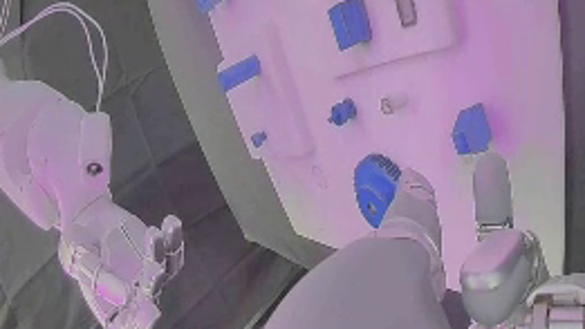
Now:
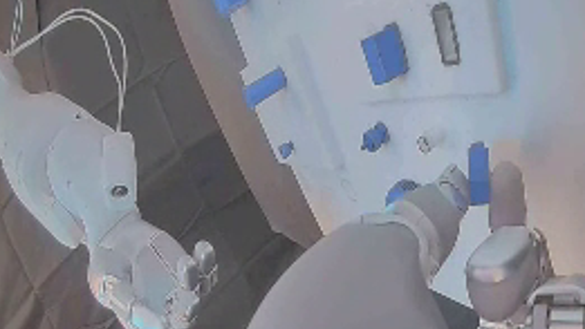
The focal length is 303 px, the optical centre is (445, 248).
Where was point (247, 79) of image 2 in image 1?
[222, 68]
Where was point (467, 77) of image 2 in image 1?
[423, 35]
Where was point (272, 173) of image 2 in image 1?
[245, 172]
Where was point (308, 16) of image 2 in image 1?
[282, 2]
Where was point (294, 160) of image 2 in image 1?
[266, 150]
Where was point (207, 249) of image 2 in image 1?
[175, 224]
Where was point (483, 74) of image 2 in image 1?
[437, 31]
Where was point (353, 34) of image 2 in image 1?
[322, 11]
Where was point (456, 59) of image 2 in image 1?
[413, 20]
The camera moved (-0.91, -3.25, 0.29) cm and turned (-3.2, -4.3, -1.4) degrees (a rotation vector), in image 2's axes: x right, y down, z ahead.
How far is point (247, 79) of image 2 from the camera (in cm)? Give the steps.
In image 1: (222, 68)
Lens distortion: too large to triangulate
Depth by eye: about 28.4 cm
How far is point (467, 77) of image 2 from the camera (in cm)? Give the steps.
In image 1: (423, 35)
Lens distortion: too large to triangulate
Depth by eye: about 13.9 cm
